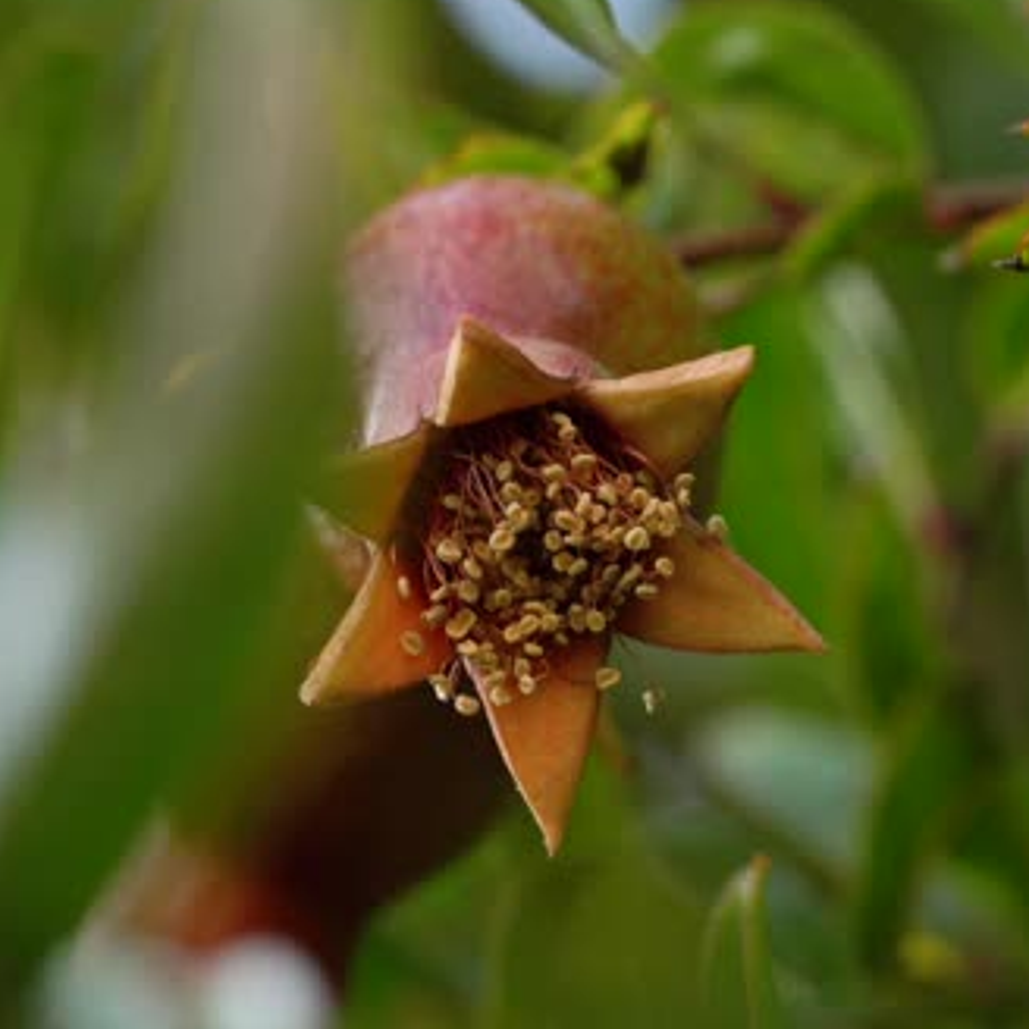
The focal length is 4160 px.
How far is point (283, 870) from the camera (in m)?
0.339
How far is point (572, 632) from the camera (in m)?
0.307
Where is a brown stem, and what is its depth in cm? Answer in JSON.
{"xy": [795, 218], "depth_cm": 36.3}
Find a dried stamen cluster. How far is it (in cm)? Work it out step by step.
Location: (538, 553)
Endpoints: (437, 694), (616, 443)
Size in the image = √((616 − 437)² + (694 − 443)²) = 308 px
Physical size ≈ 2.3 cm
Distance from the camera = focal length × physical size ÷ size in the image = 4160 × 2.3 ÷ 308 = 31.1 cm
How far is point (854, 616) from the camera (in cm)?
38.7
